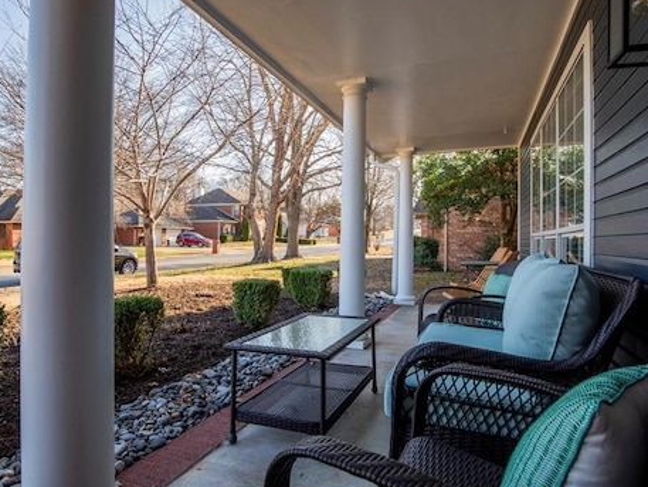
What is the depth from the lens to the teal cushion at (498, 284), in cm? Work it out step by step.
Edge pixels: (500, 273), (493, 295)
True span across the line of sight ~ 21.0 cm
Span in pixels = sqrt((500 - 493)**2 + (295 - 273)**2) = 23 px
Focal length ~ 450 px
Distance from the camera = focal length * true span / span in pixels = 450 * 21.0 / 23 = 410.9 cm
